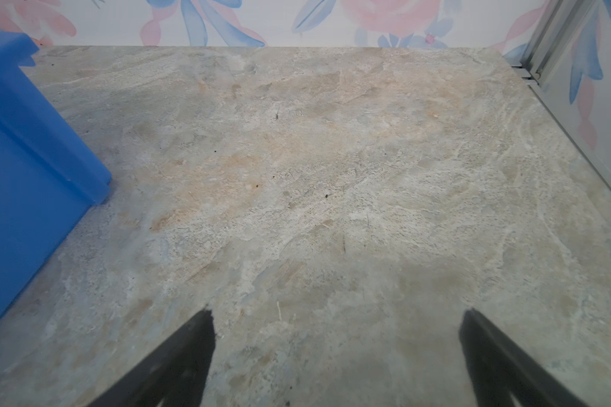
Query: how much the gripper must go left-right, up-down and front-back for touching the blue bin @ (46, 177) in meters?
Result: left: 0.202 metres, up: 0.005 metres, forward: 0.102 metres
